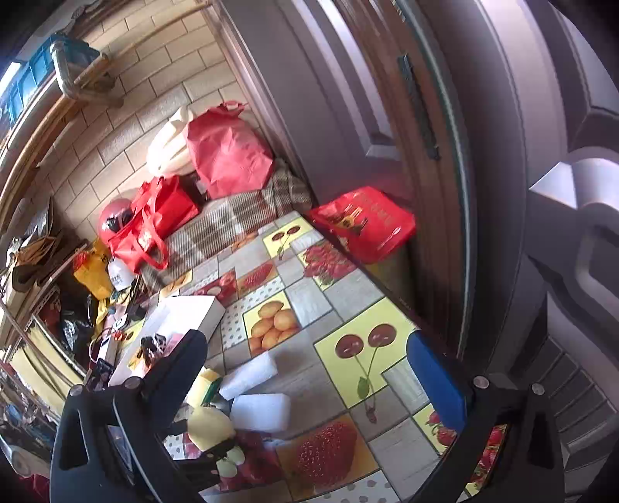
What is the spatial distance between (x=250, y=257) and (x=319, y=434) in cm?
48.9

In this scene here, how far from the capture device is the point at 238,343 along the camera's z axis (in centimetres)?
40.1

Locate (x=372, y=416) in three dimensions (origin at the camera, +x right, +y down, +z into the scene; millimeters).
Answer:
(72, 170, 215)

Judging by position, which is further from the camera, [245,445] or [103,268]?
[103,268]

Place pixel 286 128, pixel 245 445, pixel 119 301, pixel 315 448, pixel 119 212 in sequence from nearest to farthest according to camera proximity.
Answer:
pixel 315 448 < pixel 245 445 < pixel 286 128 < pixel 119 212 < pixel 119 301

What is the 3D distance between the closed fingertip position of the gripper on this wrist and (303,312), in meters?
0.27

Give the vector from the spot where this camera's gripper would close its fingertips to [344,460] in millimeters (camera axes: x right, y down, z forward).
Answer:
(38, 174, 56)

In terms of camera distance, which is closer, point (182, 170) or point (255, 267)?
point (255, 267)

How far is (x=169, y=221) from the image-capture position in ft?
2.46

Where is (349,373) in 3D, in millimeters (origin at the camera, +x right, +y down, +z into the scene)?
(53, 140, 273)

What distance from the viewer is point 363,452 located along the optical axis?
18.5cm

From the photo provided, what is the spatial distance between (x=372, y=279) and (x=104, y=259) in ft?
3.91

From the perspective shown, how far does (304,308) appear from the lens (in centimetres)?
39.7

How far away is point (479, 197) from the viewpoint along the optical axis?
33.3 centimetres

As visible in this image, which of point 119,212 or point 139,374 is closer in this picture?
point 139,374

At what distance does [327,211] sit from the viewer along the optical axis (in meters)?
0.82

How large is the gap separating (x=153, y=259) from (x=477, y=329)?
1072mm

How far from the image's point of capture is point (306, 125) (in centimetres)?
70.7

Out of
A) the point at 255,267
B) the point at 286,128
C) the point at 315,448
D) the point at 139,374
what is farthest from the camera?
the point at 286,128

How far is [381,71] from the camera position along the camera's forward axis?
0.776 feet

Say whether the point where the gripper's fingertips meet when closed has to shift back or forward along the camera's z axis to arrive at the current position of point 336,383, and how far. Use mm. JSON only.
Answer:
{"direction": "forward", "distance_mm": 141}

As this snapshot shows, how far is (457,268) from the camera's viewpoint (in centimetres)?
33.6

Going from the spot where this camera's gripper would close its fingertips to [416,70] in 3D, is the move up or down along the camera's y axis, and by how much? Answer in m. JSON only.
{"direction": "up", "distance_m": 0.260}

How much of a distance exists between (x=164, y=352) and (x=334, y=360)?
358 mm

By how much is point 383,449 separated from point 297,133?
0.83 meters

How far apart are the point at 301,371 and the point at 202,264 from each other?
56.8 centimetres

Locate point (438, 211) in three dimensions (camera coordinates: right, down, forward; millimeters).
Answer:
(197, -76, 314)
